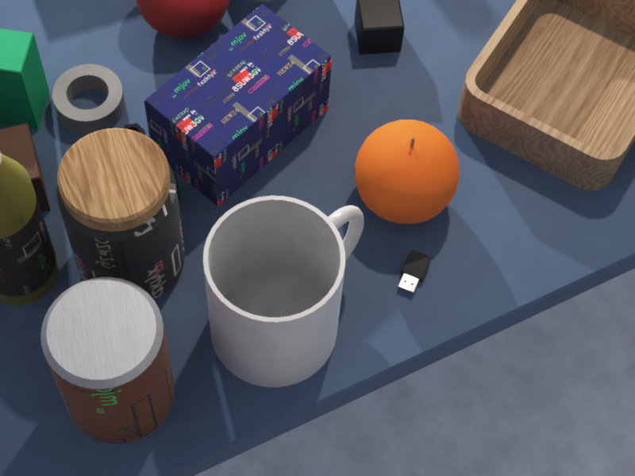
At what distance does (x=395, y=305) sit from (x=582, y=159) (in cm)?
17.6

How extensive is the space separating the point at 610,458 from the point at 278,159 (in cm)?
74.7

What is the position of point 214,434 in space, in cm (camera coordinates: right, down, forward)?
(-6.9, 13.3, 82.1)

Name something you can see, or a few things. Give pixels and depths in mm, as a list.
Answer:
- can (109, 359): 726 mm
- jar (121, 209): 761 mm

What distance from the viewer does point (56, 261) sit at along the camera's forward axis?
867 millimetres

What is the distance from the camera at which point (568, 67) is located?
973 mm

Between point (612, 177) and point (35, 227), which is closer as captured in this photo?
point (35, 227)

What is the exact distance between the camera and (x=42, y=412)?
2.703 feet

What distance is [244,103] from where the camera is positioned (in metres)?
0.866

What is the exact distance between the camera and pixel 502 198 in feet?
3.008

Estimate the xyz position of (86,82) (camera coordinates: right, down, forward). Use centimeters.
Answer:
(-17.9, -12.1, 94.1)

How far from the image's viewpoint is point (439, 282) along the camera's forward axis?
882mm

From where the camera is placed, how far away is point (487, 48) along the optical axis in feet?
3.045

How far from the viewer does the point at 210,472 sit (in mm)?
1449

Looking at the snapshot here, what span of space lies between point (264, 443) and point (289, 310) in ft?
2.097

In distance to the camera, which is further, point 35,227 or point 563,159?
point 563,159

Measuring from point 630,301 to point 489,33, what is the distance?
691 millimetres

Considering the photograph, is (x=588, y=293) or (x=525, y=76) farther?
(x=588, y=293)
